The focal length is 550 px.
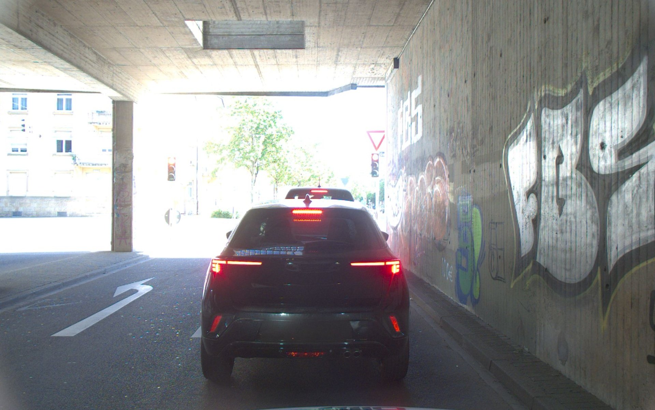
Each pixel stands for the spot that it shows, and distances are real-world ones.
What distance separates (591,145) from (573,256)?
0.92m

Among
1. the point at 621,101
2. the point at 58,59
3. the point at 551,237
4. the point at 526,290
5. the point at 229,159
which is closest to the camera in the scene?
the point at 621,101

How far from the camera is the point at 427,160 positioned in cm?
1037

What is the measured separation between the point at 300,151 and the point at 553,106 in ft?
241

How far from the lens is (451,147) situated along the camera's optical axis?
8.68 m

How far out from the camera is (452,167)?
8.61m

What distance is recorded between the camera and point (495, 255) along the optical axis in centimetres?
664

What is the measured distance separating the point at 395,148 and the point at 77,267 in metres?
8.00

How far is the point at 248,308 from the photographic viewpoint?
14.0 ft

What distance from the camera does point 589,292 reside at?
440 centimetres

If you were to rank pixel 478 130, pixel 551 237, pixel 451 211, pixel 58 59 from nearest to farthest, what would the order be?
pixel 551 237
pixel 478 130
pixel 451 211
pixel 58 59

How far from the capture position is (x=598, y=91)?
4229mm

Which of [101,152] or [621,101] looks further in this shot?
[101,152]

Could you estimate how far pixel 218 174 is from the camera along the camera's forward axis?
6617 centimetres

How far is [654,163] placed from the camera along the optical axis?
357 centimetres

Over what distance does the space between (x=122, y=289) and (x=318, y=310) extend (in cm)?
624

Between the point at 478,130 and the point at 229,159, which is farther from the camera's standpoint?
the point at 229,159

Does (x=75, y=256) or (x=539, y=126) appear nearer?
(x=539, y=126)

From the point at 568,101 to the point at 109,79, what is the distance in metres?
11.6

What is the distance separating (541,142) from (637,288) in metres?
1.98

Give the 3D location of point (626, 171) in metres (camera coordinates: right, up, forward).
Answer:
(2.08, 0.20, 3.91)

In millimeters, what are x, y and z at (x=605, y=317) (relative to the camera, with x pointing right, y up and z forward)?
(2064, -835, 4170)

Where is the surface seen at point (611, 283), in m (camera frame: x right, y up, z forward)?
(2.07, -0.58, 4.09)
